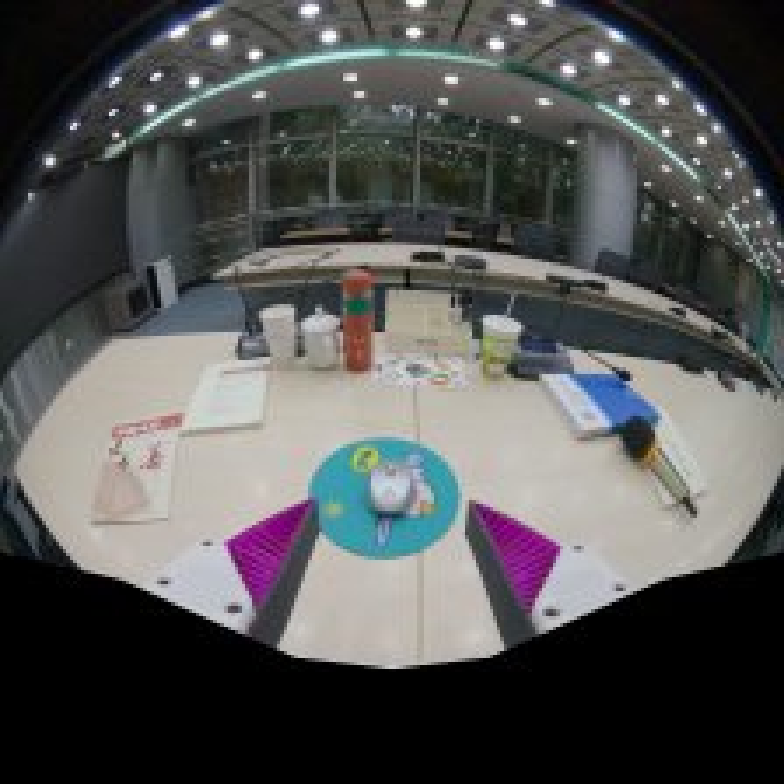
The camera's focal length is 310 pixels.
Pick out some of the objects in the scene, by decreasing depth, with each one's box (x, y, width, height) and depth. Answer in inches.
beige box: [385, 290, 87, 67]; 30.6 in
black microphone: [234, 266, 36, 94]; 29.4 in
sticker sheet: [374, 354, 92, 34]; 28.0 in
white ceramic mug: [301, 308, 39, 60]; 25.0 in
white paper cup: [259, 304, 35, 67]; 24.5 in
white paper cup: [483, 315, 39, 63]; 23.9 in
white paper booklet: [182, 360, 88, 70]; 23.7 in
red thermos bottle: [340, 270, 34, 101]; 23.4 in
blue book: [539, 374, 119, 64]; 22.8 in
round teal mouse pad: [308, 438, 150, 122]; 17.3 in
silver computer mouse: [368, 462, 45, 52]; 16.0 in

